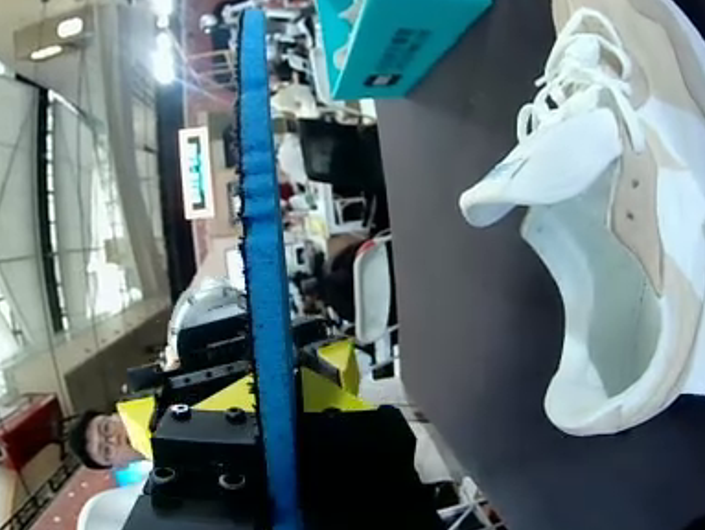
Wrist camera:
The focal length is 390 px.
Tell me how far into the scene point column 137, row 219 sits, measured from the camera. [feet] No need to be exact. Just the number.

20

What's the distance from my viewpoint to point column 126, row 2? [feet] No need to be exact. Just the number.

15

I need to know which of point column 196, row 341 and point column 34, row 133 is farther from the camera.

point column 34, row 133

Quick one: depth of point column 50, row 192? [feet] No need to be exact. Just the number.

15

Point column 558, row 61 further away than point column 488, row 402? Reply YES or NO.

NO

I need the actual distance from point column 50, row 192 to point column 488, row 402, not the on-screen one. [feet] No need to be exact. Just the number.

22

